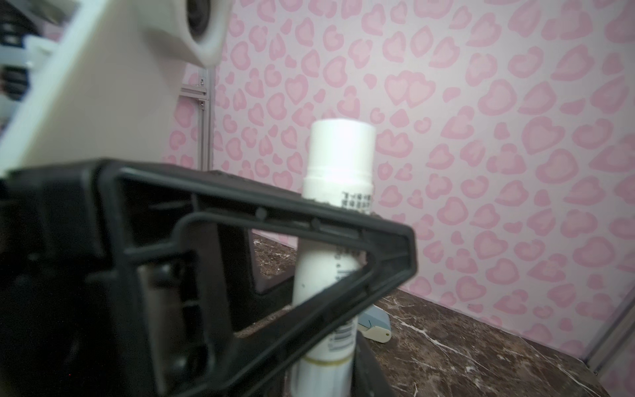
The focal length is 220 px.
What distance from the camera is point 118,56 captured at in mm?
66

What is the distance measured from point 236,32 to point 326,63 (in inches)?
11.90

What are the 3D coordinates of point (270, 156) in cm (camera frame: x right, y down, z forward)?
(-14.7, -13.0, 72.8)

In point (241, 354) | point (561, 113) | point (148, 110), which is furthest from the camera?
point (561, 113)

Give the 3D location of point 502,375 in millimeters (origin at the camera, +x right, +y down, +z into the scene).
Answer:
(388, 343, 461)

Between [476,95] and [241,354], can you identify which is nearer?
[241,354]

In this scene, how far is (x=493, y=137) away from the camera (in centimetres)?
52.8

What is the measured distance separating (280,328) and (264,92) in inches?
28.70

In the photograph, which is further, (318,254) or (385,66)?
(385,66)

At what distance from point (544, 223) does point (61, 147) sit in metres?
0.778

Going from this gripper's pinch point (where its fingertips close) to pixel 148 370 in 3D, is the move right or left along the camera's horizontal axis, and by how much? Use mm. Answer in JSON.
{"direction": "left", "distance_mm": 35}

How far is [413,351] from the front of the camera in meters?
0.471

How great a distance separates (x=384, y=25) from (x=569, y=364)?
87.3cm

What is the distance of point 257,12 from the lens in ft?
2.107

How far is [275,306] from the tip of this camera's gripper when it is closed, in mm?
20

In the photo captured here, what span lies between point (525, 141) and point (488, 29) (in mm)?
247

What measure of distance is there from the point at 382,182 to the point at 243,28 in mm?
593

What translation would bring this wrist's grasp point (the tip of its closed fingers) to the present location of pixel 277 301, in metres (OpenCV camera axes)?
(-0.016, -0.006, 0.008)

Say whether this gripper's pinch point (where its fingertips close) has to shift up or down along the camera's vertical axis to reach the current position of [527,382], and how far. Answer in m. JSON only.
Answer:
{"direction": "down", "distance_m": 0.302}

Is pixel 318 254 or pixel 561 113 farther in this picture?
pixel 561 113

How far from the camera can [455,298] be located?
2.086 feet

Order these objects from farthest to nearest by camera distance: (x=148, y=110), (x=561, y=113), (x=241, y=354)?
(x=561, y=113), (x=148, y=110), (x=241, y=354)

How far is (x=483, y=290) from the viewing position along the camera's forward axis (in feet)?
1.995

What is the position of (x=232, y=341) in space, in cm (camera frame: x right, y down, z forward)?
(-2.4, 3.9, 6.5)

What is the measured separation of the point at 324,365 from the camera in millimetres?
74

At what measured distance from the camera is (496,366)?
477 millimetres

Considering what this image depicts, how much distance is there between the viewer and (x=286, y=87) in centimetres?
66.3
